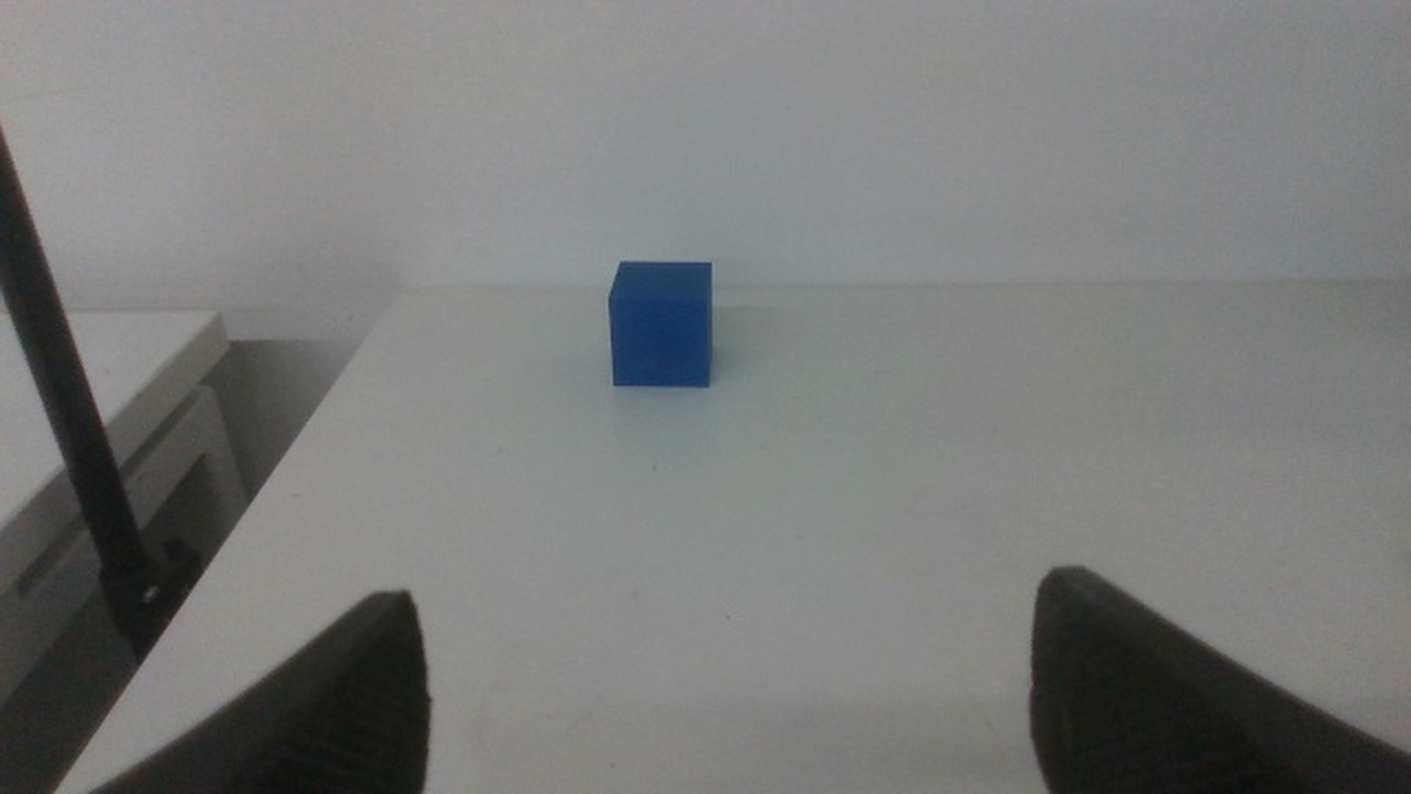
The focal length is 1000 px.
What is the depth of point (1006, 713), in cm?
33.2
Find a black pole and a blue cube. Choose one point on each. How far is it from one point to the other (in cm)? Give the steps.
Black pole: at (144, 583), depth ≈ 46.1 cm
Blue cube: at (658, 301), depth ≈ 50.5 cm
Gap in the image plane ≈ 26.9 cm
Depth gap = 50.5 - 46.1 = 4.4 cm
Distance = sqrt(gap in the image plane^2 + depth gap^2) = sqrt(26.9^2 + 4.4^2) = 27.3 cm
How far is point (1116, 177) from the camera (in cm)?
61.8
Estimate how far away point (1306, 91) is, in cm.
59.0
